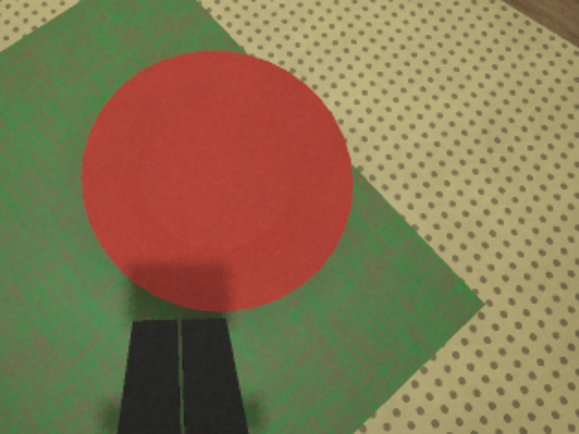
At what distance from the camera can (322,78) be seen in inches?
15.61

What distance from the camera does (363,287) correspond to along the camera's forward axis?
36.9cm

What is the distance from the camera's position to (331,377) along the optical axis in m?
0.35

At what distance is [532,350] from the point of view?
39.4 cm

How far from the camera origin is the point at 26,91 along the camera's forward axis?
32.5 cm
